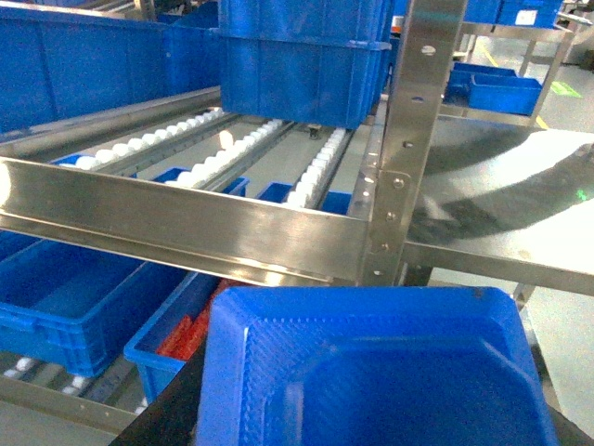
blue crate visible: true
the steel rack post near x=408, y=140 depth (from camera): 43.6 cm
